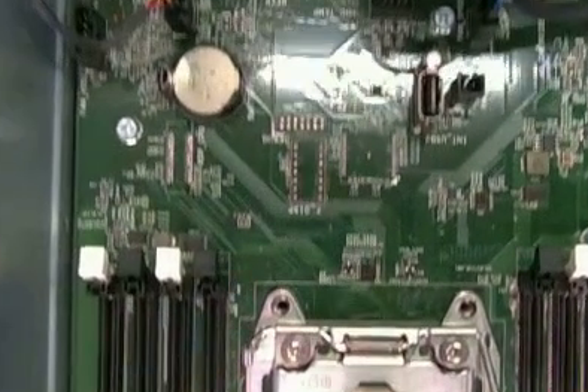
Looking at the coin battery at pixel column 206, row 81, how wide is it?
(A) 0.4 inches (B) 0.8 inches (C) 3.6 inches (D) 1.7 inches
(B)

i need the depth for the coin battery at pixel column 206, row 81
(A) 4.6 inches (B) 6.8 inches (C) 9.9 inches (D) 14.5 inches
(B)

